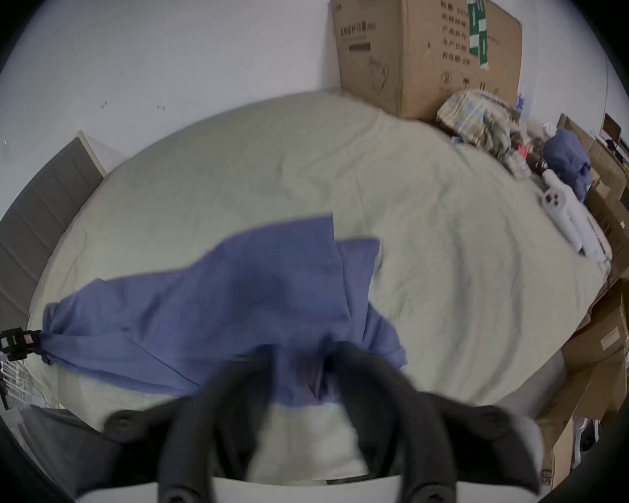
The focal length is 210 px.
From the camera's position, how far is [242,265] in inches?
9.10

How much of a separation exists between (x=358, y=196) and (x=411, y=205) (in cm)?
7.3

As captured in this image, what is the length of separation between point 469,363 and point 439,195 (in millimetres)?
225

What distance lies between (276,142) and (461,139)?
442 mm

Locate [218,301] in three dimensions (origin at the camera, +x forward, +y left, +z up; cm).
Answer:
(21.3, 10.8, -5.7)

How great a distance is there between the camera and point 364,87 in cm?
60.3

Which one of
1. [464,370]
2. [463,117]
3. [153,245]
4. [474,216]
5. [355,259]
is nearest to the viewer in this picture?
[464,370]

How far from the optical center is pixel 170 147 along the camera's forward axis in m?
0.61

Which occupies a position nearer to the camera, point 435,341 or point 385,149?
point 435,341

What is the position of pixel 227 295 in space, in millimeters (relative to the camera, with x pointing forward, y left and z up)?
(216, 98, -49)

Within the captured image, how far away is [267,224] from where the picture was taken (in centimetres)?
25.6

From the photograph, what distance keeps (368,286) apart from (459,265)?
0.11 metres

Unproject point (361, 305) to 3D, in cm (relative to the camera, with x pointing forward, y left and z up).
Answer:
(17.8, -4.2, -4.8)

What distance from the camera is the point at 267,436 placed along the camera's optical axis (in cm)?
12.5

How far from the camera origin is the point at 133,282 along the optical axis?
9.34 inches

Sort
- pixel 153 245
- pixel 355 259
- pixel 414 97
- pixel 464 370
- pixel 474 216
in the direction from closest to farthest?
pixel 464 370 < pixel 355 259 < pixel 474 216 < pixel 153 245 < pixel 414 97

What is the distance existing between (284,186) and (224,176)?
14.0 cm

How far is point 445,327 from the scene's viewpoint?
15.8cm

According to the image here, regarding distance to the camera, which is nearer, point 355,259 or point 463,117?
point 355,259

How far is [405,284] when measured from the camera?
0.19m

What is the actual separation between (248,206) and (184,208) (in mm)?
135

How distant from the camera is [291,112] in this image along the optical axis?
1.885 feet

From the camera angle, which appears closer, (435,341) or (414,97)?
(435,341)
